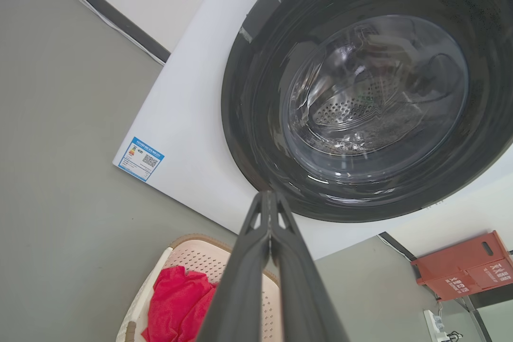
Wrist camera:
The laundry basket — depth? -> 43.0 cm.
closer one? the red box / the cloth -> The cloth.
What's the span of the red box along its longest direction? -> 39.7 cm.
For the log: distance between the cloth at pixel 183,295 and the laundry basket at pixel 195,252? -> 7.7 cm.
